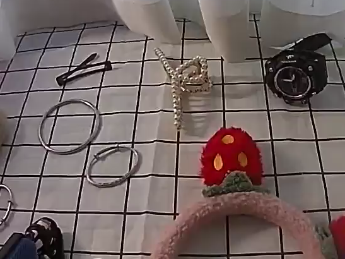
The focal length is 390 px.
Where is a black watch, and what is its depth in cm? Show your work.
Pixel: (296, 76)
Opposite edges: (271, 92), (325, 55)
Size in the image = sqrt((325 - 271)^2 + (92 - 55)^2) = 65 px
True size ≈ 6.9 cm
Distance from the camera = focal length * true size / size in the image = 390 * 6.9 / 65 = 41.4 cm
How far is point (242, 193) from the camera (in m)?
0.323
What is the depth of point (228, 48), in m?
0.434
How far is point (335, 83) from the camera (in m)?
0.427
